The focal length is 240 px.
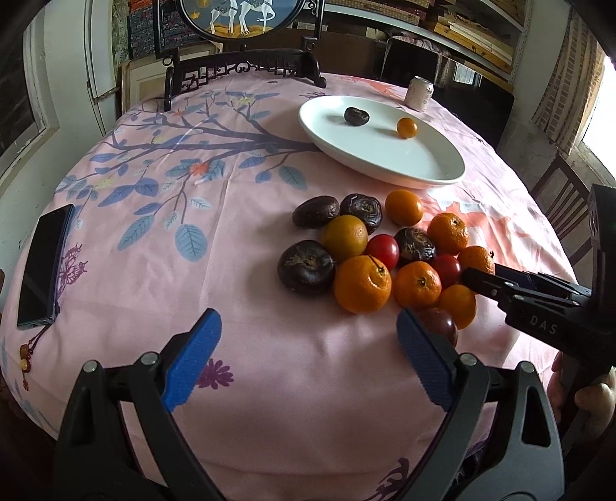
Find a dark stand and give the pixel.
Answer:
[246, 23]

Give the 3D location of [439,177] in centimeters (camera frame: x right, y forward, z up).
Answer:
(18.2, 28.5, 9.4)

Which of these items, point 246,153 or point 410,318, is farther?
point 246,153

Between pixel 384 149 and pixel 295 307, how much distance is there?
0.853 feet

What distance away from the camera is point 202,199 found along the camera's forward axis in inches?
8.49

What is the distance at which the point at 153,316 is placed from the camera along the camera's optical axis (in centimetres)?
14.0

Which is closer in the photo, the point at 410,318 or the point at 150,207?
the point at 410,318

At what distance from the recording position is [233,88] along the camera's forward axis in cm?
43.2

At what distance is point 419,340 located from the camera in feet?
0.284

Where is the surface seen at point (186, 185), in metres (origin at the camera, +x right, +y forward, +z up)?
(-0.131, 0.226, 0.063)

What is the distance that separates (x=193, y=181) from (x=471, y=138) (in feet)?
1.916

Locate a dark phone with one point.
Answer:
(44,265)

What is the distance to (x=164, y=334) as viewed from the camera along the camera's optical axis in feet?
0.440

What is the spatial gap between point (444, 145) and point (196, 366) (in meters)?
0.425

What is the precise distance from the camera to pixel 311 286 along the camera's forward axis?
0.158 m

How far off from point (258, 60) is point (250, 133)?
1.054 feet

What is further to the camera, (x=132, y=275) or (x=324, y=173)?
(x=324, y=173)

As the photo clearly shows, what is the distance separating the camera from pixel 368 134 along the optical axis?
331 mm

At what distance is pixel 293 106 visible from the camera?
372 mm
